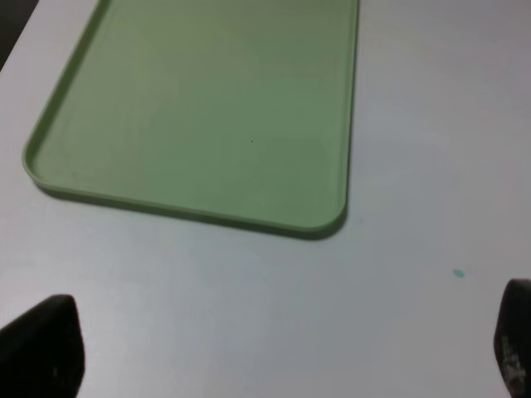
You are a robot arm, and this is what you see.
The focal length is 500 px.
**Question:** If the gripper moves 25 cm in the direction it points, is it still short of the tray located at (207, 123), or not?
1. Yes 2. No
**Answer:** 1.

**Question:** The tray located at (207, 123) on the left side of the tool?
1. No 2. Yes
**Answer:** 2.

